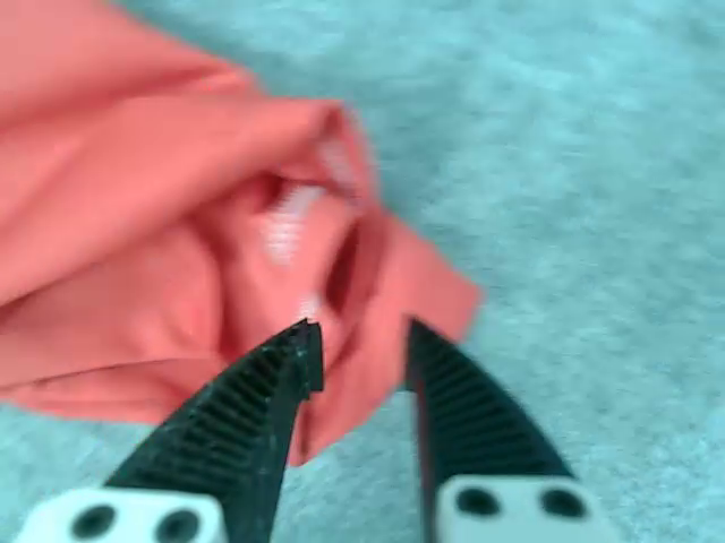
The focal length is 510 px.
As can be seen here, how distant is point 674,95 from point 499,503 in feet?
0.516

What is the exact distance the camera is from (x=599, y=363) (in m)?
0.213

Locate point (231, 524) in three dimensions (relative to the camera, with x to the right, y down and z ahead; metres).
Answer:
(-0.018, 0.038, 0.075)

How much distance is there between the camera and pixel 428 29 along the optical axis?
163mm

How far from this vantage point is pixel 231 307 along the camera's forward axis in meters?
0.178

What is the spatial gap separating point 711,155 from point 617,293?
5.8 cm

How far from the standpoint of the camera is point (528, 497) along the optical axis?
7.6cm

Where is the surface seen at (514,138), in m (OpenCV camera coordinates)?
(0.054, -0.043, 0.176)

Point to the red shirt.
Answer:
[147, 203]

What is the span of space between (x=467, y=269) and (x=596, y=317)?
5.7cm

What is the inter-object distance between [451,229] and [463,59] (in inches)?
2.28

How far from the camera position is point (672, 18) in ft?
0.530

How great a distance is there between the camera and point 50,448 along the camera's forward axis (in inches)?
9.09

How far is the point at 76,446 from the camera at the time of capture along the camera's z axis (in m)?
0.230

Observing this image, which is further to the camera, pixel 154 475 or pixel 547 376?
pixel 547 376

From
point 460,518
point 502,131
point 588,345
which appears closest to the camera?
point 460,518

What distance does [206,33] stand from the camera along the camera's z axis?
16.4 centimetres

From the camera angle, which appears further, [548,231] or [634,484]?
[634,484]
